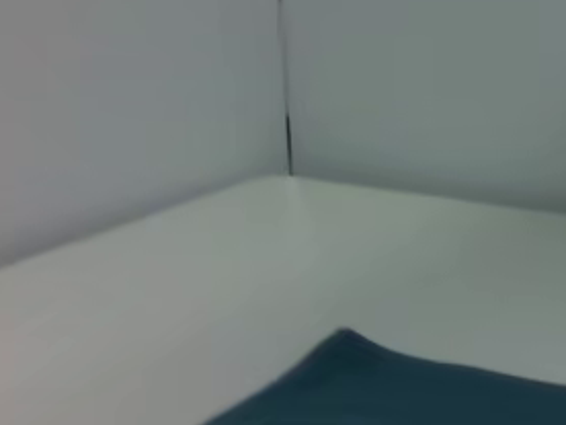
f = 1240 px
1. What's nearer the camera in this picture, the point at 214,321 or the point at 117,165?
The point at 214,321.
2. What's nearer the camera in this picture, the point at 353,62 or the point at 68,296?
The point at 68,296.
3. How far do you reckon the point at 353,62 is from the point at 489,74, in cm?
15.2 centimeters.
